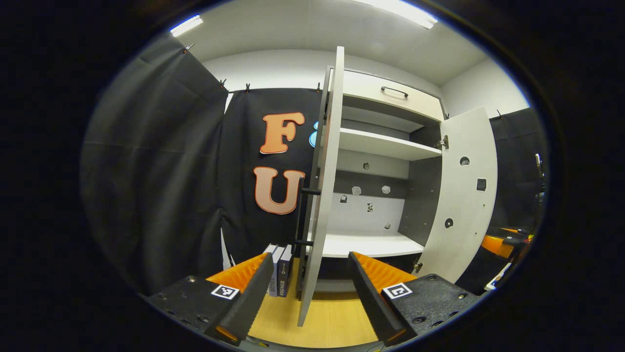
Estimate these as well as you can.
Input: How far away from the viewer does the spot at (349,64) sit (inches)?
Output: 40.7 in
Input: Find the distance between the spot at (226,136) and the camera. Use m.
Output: 0.975 m
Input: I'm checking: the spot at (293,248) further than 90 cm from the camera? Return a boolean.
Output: False
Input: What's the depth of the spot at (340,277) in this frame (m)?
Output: 0.574 m
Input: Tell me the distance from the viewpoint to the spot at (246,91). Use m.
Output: 1.016 m
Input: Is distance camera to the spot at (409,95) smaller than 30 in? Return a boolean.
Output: True
